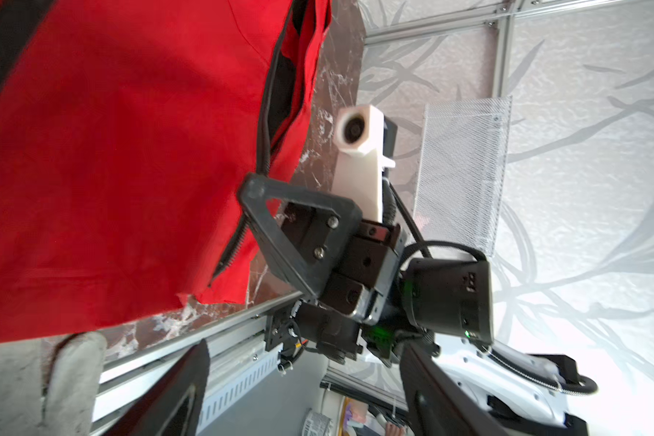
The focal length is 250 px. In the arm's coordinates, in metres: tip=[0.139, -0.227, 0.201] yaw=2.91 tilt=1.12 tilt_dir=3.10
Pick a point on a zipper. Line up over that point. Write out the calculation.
Zipper: pixel (236, 245)
Going straight down, the gripper lands at: (62, 259)
Gap right in the image ≈ 0.034 m
Gap up in the image ≈ 0.020 m
Image right, in the arm's axes = (cos(yaw), sin(yaw)) = (cos(2.91), sin(2.91)) = (-0.973, 0.230)
Image up, in the arm's axes = (-sin(yaw), cos(yaw)) = (-0.230, -0.973)
Move = gap right × image right + gap up × image up = 0.034 × (-0.973, 0.230) + 0.020 × (-0.230, -0.973) = (-0.038, -0.012) m
Goal = tip + move = (0.139, -0.227) + (-0.038, -0.012) = (0.101, -0.239) m
Length of the move = √((-0.038)² + (-0.012)²) = 0.040 m
Lined up to begin with (within 0.02 m)? 0.040 ≥ 0.02, so no
